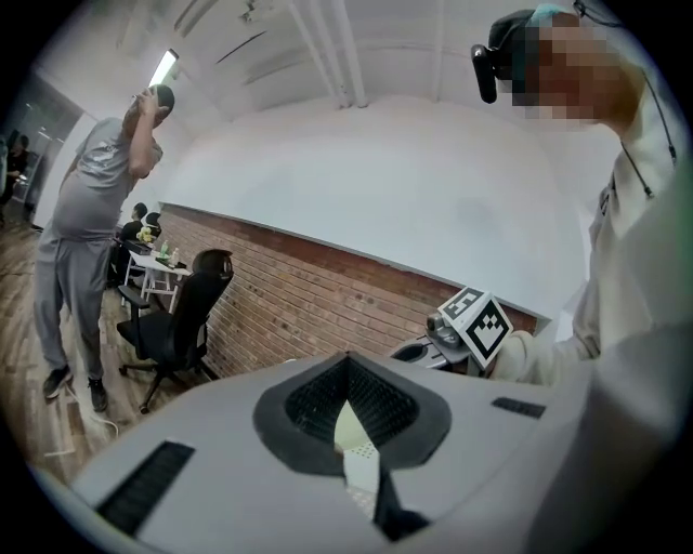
Question: When you look at this picture and think about how far things are from the camera, which would you say is nearer, the spot at <219, 262> or the spot at <243, 140>?
Answer: spot at <219, 262>

Question: depth check: the spot at <325, 169> beyond the spot at <440, 327>?
Answer: yes

Question: What's the z-distance of the spot at <326, 171> from the camera? (in millimeters) No need to be exact. Leave out the unit.
Answer: 996

Question: Estimate the distance from the camera to the spot at <316, 133>. (in millimeters) No need to be exact. Leave out the unit.
Answer: 1117

Question: what is distance of the spot at <492, 319> to the camera
(in millimeters) No need to be exact. Leave out the unit.
Answer: 150

Question: Report the point-to-point distance between the spot at <326, 171> and the spot at <440, 327>. (in millimeters) No need to be exact. Leave out the unit.
Answer: 1133

